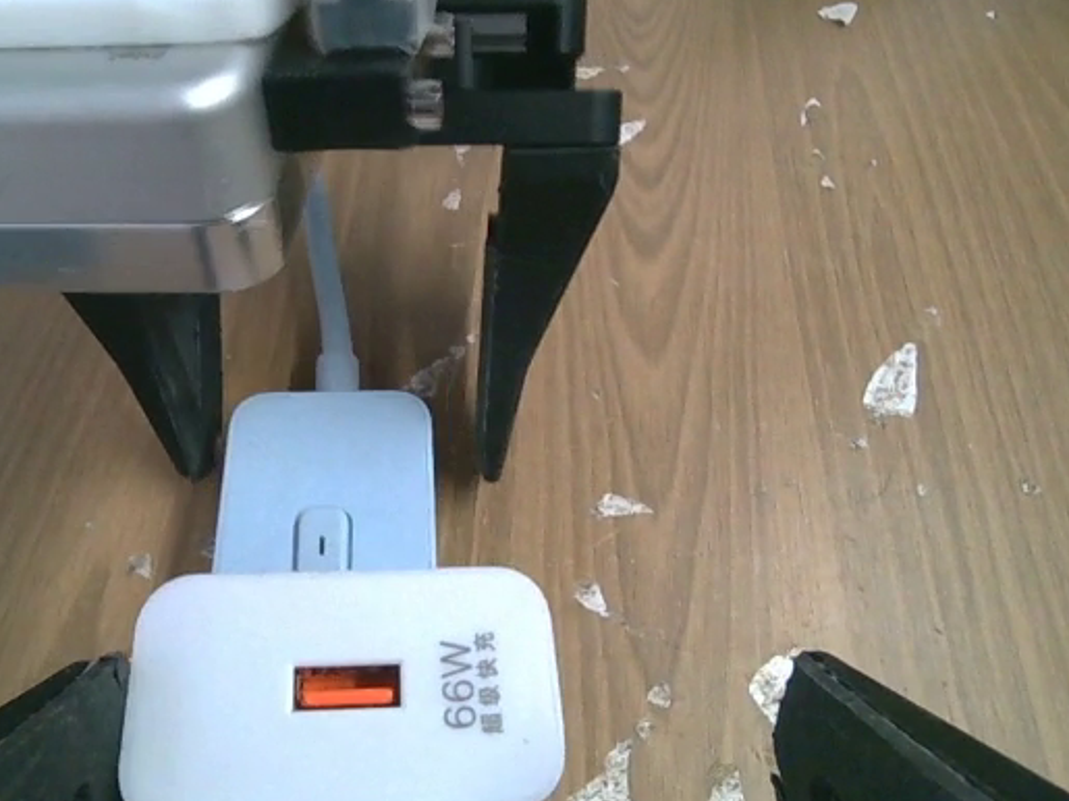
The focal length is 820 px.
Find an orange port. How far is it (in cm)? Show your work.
Location: (358, 687)
Edges: (294, 690), (398, 685)
Apparent size = sqrt((398 - 294)**2 + (690 - 685)**2) = 104 px
Real size ~ 1.2 cm
Distance = focal length * real size / apparent size = 820 * 1.2 / 104 = 9.5 cm
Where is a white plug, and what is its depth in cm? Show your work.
Location: (297, 698)
Edges: (127, 704), (558, 691)
Apparent size = sqrt((558 - 127)**2 + (704 - 691)**2) = 431 px
Real size ~ 4.8 cm
Distance = focal length * real size / apparent size = 820 * 4.8 / 431 = 9.1 cm
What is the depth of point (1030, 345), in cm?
22.6
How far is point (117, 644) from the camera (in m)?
0.176
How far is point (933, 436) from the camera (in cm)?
20.9
